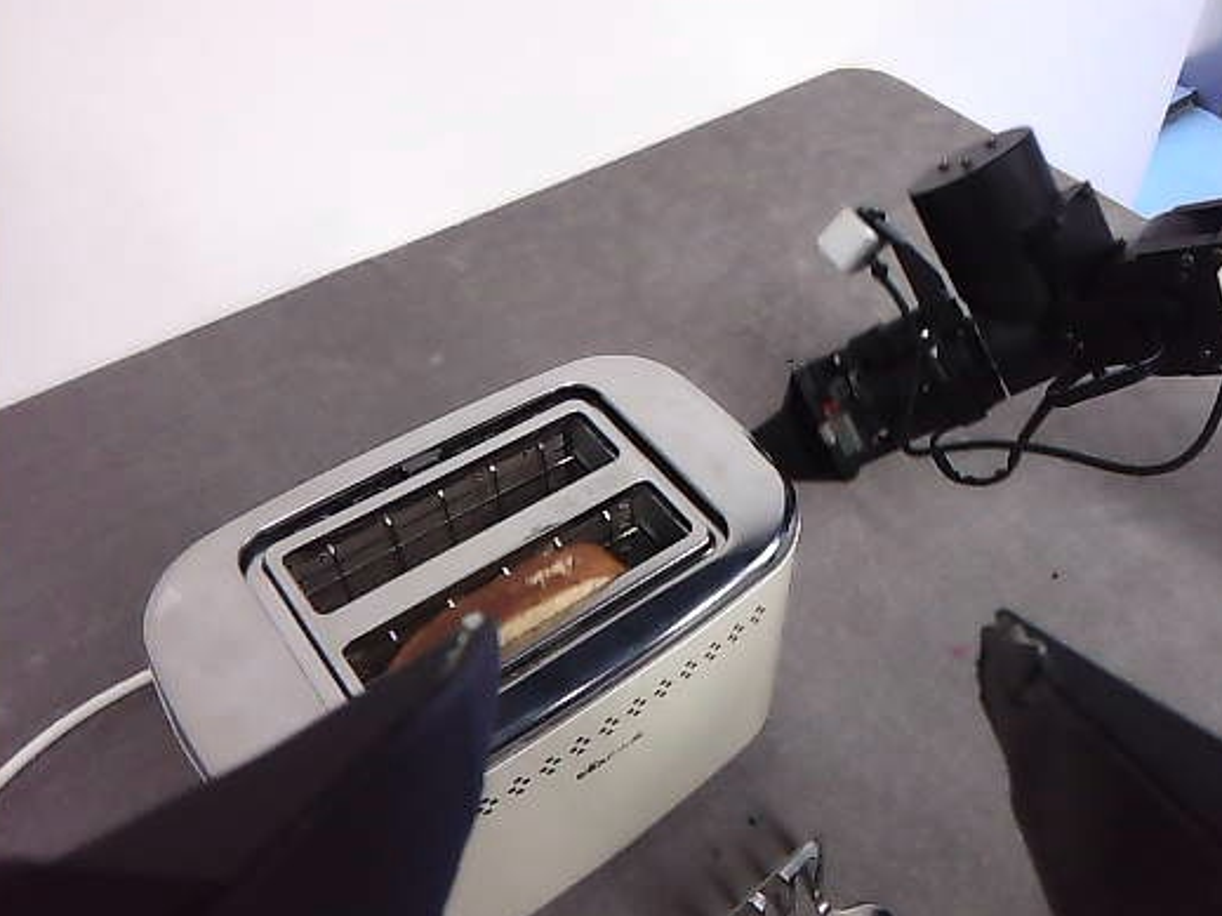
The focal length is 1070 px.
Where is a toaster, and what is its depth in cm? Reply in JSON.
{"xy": [290, 608], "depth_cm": 41.6}
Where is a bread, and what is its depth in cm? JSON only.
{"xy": [547, 585], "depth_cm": 43.7}
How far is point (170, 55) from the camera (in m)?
0.644
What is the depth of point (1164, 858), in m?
0.089
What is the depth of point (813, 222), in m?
0.918
